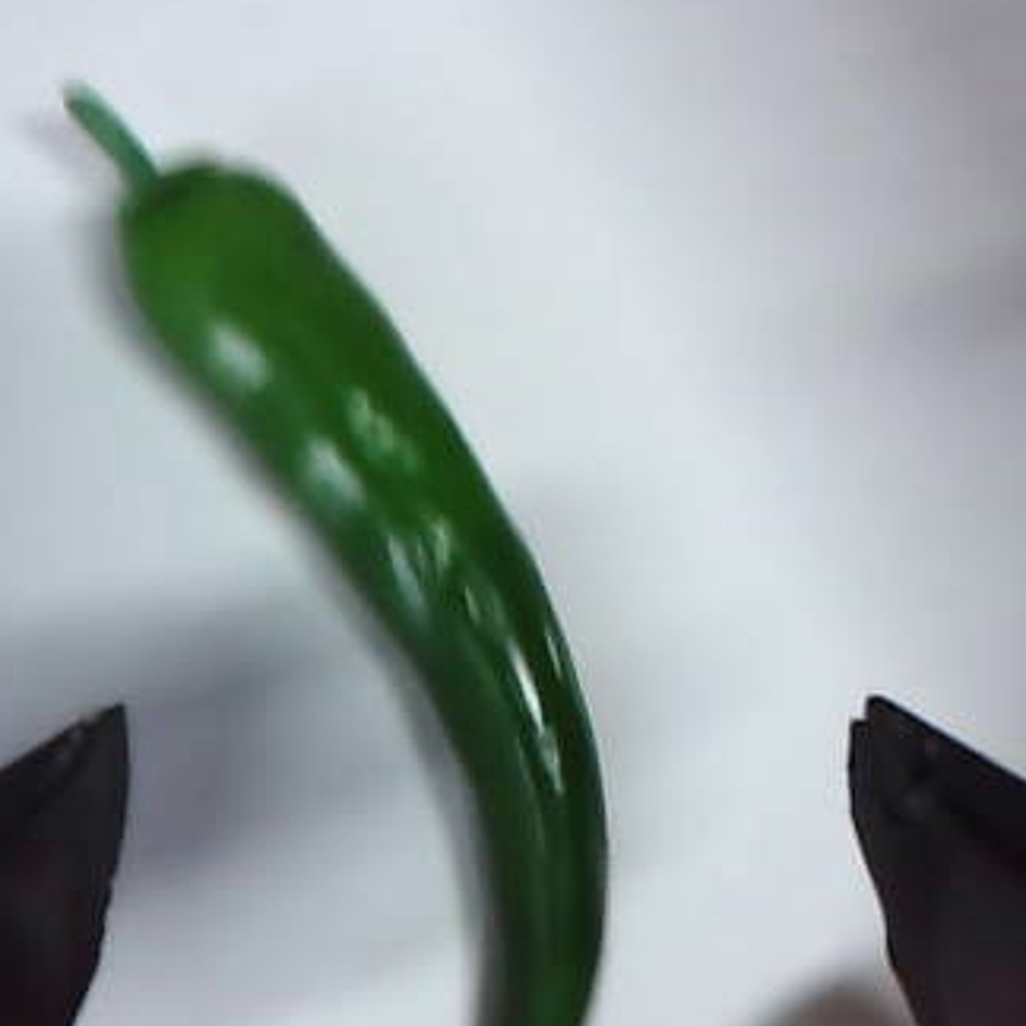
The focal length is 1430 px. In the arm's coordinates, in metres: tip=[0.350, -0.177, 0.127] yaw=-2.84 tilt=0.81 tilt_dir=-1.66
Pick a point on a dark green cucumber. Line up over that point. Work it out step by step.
Dark green cucumber: pixel (410, 558)
Spot straight below the gripper: (250, 863)
Offset right in the image ≈ 0.015 m
Offset up in the image ≈ 0.042 m
Image right, in the arm's axes = (cos(yaw), sin(yaw)) = (cos(-2.84), sin(-2.84)) = (-0.955, -0.297)
Image up, in the arm's axes = (-sin(yaw), cos(yaw)) = (0.297, -0.955)
Move = offset right · image right + offset up · image up = 0.015 · (-0.955, -0.297) + 0.042 · (0.297, -0.955) = (-0.002, -0.045) m
Goal = tip + move = (0.350, -0.177) + (-0.002, -0.045) = (0.348, -0.222) m
Distance to move = √((-0.002)² + (-0.045)²) = 0.045 m
Lined up before the move (within 0.02 m)? 0.045 ≥ 0.02, so no
